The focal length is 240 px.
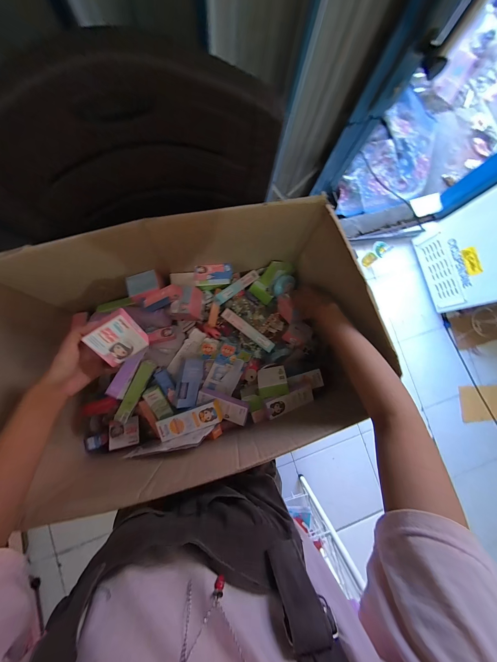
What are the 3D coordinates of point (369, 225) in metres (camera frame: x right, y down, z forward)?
(0.704, -0.611, 1.389)

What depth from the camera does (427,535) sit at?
18.8 centimetres

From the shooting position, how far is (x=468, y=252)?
1.08 m

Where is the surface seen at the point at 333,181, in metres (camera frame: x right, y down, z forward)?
(0.255, -0.449, 0.719)

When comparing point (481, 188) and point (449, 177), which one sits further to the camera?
point (449, 177)

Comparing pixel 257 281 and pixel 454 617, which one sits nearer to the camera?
pixel 454 617

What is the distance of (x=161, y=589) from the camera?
0.19m

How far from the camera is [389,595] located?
0.18 m

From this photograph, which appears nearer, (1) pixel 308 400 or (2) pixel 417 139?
(1) pixel 308 400

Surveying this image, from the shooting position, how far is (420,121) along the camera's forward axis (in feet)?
4.96

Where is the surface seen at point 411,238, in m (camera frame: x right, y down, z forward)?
(0.924, -0.524, 1.358)

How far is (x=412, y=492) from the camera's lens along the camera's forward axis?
22.4 centimetres

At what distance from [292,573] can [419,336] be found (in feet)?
4.81

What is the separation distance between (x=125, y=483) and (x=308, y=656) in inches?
11.50

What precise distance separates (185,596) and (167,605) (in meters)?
0.01

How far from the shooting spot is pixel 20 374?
36.3 cm

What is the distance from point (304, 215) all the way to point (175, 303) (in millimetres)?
298

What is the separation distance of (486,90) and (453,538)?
2.50 metres

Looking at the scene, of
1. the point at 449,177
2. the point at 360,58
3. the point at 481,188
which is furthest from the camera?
the point at 449,177

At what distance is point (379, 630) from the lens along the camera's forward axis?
0.17 m

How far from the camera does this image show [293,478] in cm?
118.3

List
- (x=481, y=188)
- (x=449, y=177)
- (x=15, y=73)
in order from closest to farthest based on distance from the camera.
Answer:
1. (x=15, y=73)
2. (x=481, y=188)
3. (x=449, y=177)

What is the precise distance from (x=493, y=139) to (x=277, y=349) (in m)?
2.07
